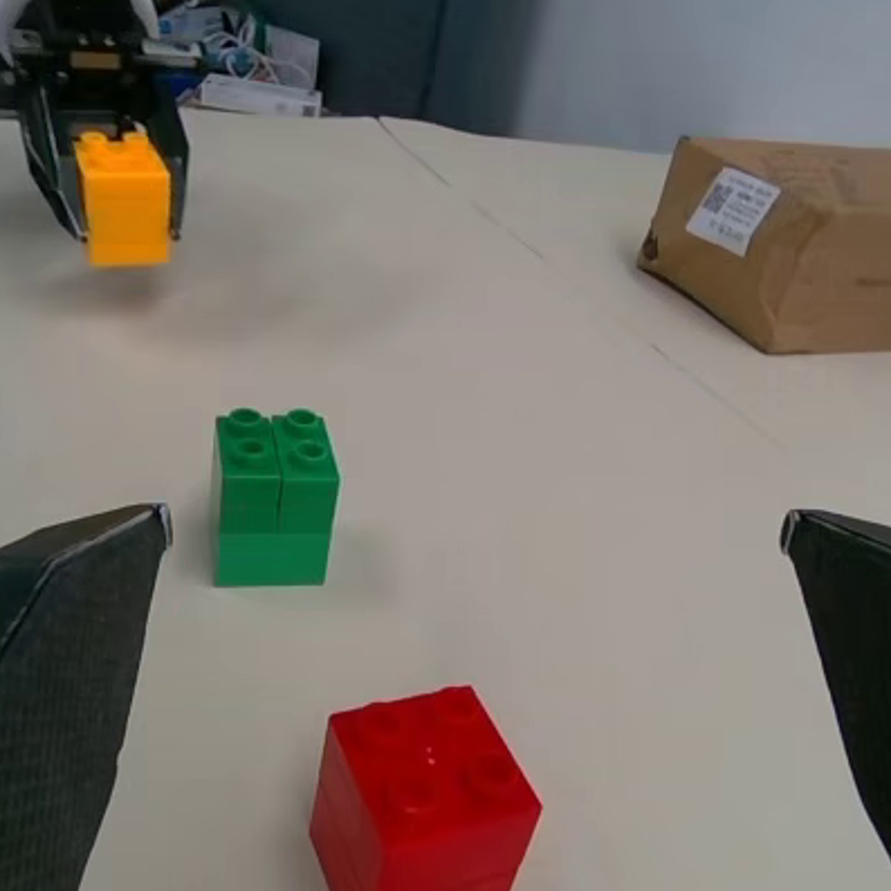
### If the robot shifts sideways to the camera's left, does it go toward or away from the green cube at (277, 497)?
toward

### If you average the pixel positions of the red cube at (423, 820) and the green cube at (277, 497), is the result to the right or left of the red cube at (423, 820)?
left

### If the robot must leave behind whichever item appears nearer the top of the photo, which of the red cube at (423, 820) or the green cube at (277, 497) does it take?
the red cube

